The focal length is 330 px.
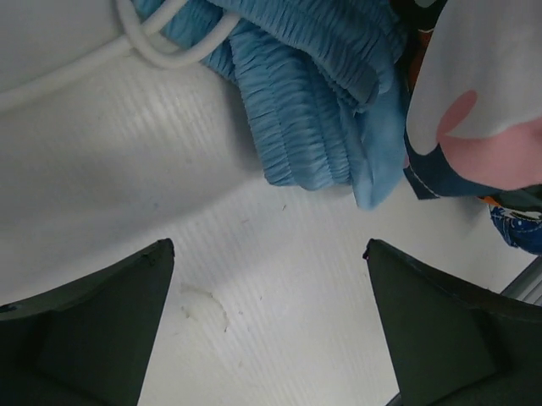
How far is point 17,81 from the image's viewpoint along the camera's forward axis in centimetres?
12.9

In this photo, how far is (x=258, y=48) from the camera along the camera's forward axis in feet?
0.492

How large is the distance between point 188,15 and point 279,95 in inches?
2.07

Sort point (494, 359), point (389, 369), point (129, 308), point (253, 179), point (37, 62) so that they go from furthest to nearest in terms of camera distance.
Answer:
point (389, 369), point (253, 179), point (37, 62), point (129, 308), point (494, 359)

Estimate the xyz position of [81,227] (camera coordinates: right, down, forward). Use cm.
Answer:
(-9.1, 0.9, 15.6)

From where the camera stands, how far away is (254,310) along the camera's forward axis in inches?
8.74

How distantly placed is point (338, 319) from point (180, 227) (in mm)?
156

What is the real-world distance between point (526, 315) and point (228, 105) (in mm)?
152

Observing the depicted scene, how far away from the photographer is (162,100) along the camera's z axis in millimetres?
158

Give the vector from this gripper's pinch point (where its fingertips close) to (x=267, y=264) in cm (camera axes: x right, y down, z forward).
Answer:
(-0.2, 1.9, 6.7)

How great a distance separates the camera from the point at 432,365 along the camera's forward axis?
0.089m

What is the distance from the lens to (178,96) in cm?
16.1

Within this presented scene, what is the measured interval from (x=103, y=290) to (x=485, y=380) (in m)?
0.093

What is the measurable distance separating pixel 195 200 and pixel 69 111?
7.1 centimetres

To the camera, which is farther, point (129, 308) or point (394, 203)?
point (394, 203)

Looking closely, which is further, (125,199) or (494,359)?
(125,199)

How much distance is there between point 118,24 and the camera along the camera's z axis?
5.51 inches

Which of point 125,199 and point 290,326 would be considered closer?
point 125,199

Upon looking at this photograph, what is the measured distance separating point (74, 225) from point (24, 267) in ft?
0.090

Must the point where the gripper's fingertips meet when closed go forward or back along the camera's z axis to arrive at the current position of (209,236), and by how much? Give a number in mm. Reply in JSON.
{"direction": "forward", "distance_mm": 41}

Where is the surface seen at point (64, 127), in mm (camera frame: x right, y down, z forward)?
(-90, -35, 141)

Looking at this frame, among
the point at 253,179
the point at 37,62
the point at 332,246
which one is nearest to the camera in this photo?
the point at 37,62

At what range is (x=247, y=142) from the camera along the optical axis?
0.611ft

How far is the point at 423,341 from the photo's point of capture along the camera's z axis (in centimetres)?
9.4

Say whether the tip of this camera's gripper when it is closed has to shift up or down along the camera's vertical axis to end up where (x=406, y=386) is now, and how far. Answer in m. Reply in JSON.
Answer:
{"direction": "down", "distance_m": 0.040}

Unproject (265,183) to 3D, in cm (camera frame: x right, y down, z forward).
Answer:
(-0.5, -1.5, 19.9)

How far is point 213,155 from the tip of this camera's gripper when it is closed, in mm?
62
